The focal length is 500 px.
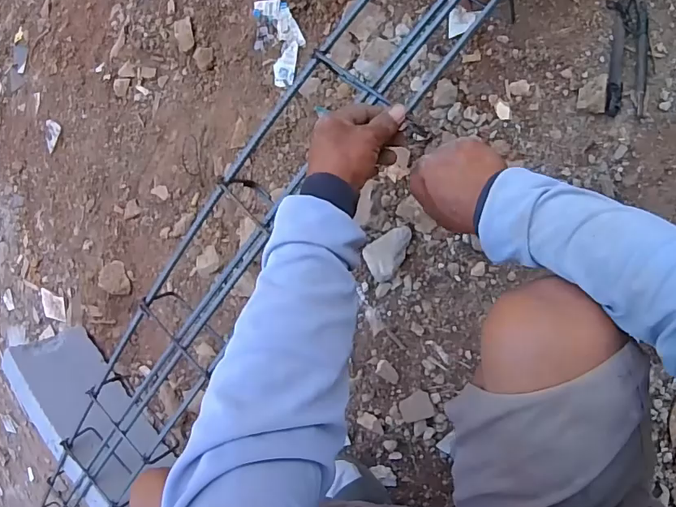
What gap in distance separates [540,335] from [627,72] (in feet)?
1.49

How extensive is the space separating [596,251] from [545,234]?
0.04 metres

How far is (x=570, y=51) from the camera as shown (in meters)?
0.58

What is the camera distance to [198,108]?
0.79 meters

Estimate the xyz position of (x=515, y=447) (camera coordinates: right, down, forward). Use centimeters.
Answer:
(12.7, 14.8, 33.7)

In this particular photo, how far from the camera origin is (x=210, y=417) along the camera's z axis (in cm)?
30.7

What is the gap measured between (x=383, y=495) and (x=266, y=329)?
0.51 m

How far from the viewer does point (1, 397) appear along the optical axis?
108.5cm

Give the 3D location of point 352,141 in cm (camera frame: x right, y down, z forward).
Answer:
(1.2, -9.8, 43.3)

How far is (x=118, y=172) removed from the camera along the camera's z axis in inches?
34.02

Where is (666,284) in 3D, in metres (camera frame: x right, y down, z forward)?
(0.199, 0.025, 0.259)

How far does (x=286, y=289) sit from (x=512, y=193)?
0.609ft

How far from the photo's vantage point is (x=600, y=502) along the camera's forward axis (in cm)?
31.7

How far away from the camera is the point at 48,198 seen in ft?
3.14

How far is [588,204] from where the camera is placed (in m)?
0.33

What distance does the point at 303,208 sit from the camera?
1.272ft
